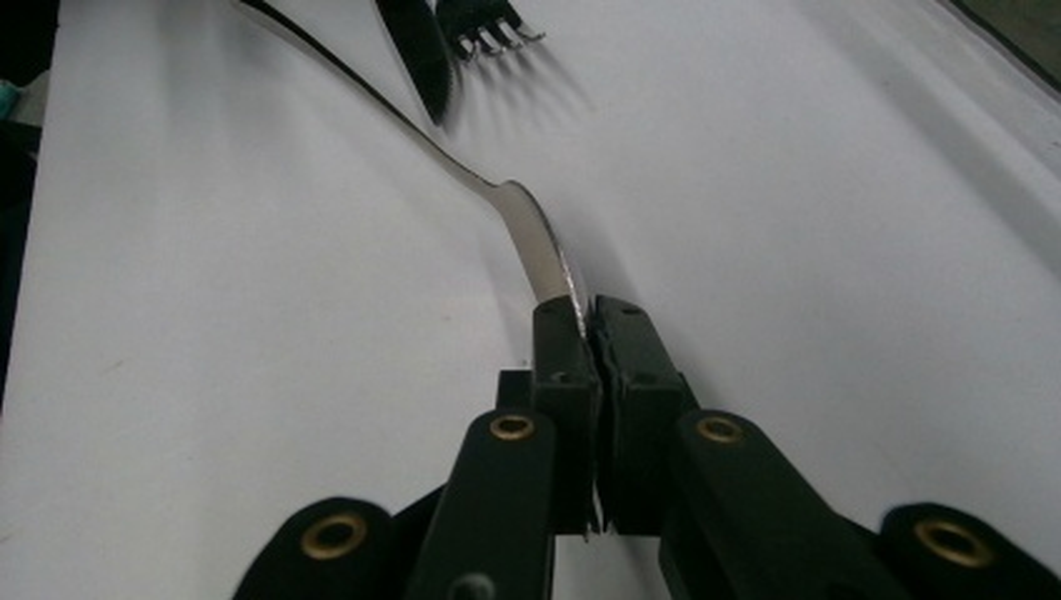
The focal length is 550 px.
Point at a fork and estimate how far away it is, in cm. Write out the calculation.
Location: (484, 26)
Opposite edges: (444, 31), (534, 31)
Apparent span = 534 - 444 = 90 px
Real span ~ 2.8 cm
Depth = focal length * real span / apparent span = 550 * 2.8 / 90 = 17.1 cm
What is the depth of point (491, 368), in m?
0.120
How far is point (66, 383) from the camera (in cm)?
14.1
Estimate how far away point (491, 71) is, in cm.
16.2
